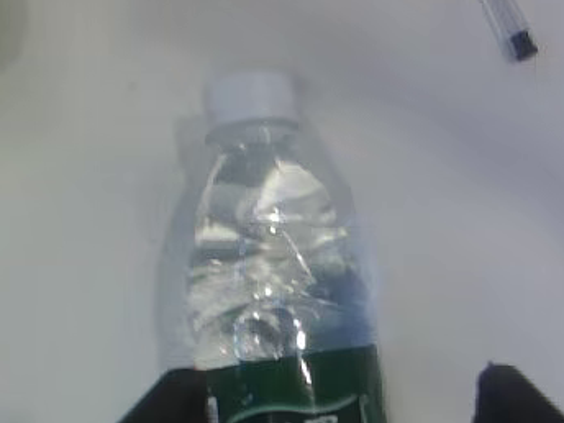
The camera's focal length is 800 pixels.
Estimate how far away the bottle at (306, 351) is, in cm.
25.0
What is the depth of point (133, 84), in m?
0.317
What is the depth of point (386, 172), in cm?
30.2
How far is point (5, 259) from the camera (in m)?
0.313
